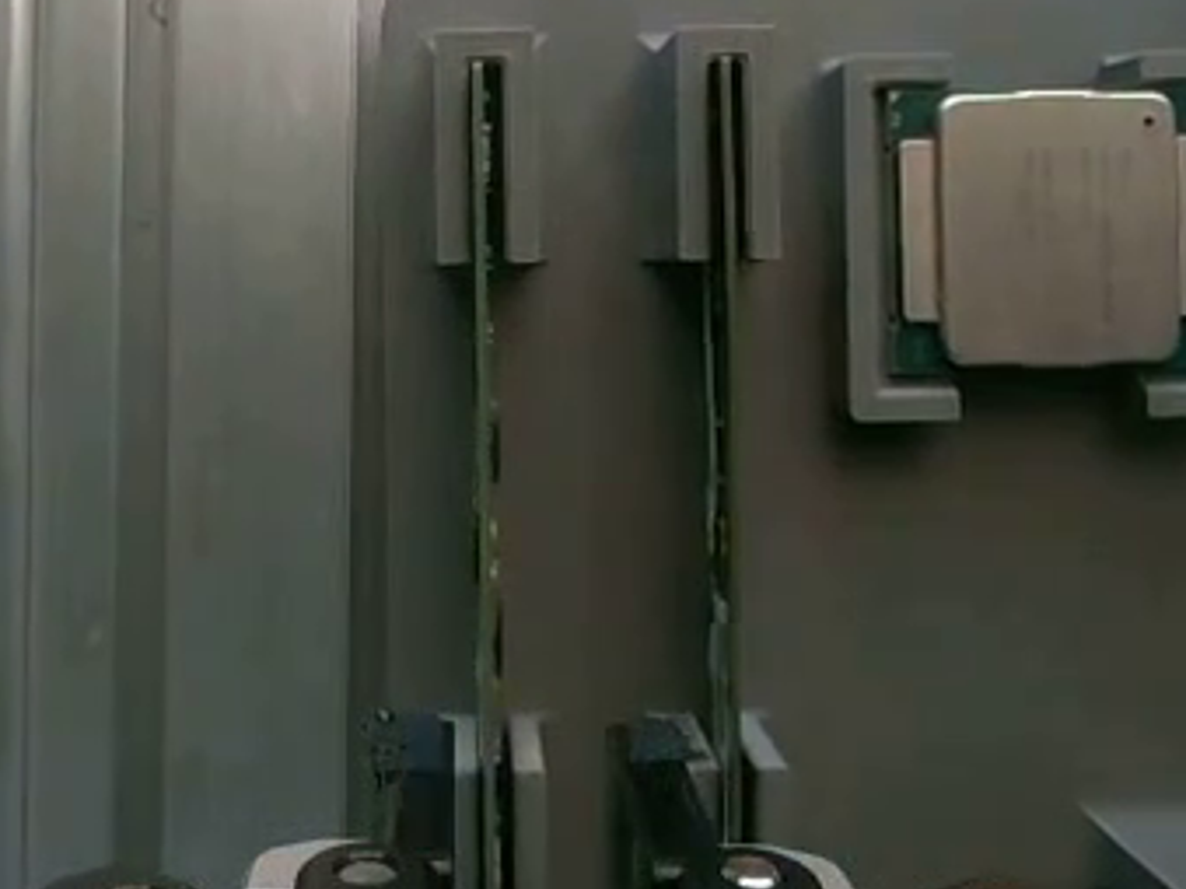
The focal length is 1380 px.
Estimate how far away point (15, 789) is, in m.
0.232
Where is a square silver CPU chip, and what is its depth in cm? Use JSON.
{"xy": [1061, 180], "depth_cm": 21.4}
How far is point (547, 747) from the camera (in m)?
0.225
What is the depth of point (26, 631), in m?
0.233
